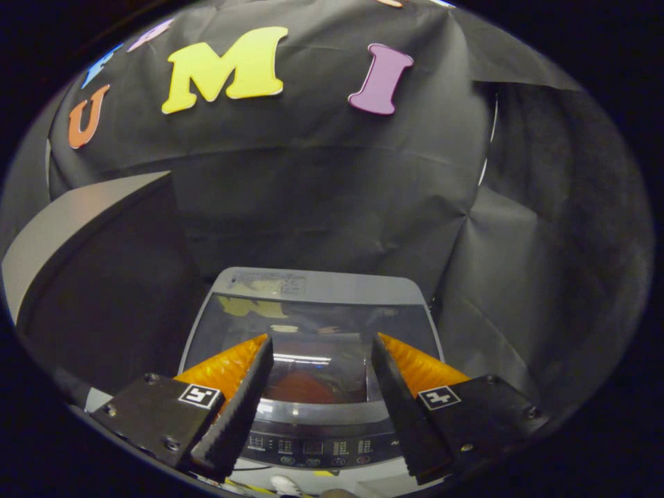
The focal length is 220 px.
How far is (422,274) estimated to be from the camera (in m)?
0.513

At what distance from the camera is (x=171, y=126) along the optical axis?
0.253m

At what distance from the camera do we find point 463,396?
0.055 meters

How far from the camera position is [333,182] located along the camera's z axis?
390 millimetres

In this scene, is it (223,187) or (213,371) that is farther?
(223,187)

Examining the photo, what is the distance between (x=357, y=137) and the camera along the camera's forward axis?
339 mm

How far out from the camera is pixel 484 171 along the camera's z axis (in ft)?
1.184

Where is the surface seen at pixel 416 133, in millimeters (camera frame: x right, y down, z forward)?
(155, -244, 335)

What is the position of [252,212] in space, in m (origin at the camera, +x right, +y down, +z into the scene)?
(-0.153, -0.081, 0.406)

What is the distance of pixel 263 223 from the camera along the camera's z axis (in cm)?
42.5

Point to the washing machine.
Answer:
[311,416]

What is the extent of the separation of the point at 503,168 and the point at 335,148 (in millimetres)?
360

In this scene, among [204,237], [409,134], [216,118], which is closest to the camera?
[216,118]

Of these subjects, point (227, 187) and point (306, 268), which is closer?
point (227, 187)

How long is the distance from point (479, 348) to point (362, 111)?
74.7 cm

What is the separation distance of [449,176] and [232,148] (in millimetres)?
413

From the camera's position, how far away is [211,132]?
0.936ft

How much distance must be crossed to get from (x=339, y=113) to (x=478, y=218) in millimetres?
373
